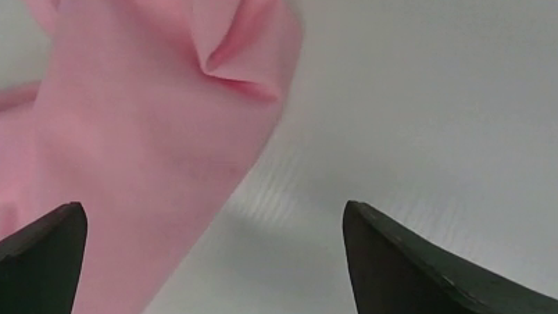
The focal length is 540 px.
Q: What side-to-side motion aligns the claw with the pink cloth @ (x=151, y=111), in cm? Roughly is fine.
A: Left by 4 centimetres.
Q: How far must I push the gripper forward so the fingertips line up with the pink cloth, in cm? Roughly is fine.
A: ~14 centimetres.
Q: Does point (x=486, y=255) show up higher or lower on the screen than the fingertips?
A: Lower.
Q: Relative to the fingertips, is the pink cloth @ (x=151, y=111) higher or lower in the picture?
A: Higher.
